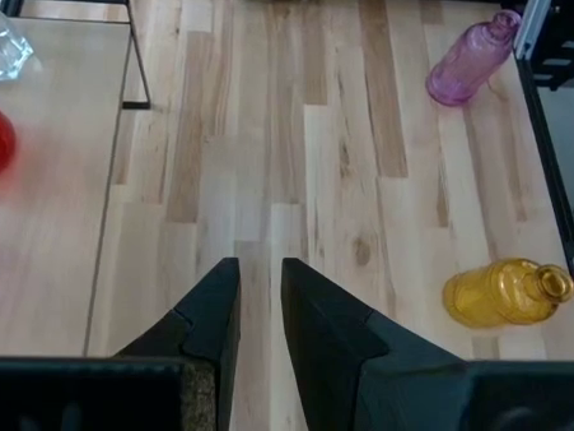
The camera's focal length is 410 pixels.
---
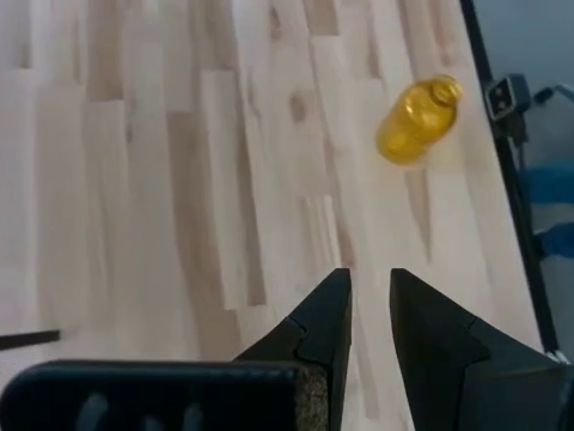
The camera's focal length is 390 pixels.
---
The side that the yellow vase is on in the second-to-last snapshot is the right.
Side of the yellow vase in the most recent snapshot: right.
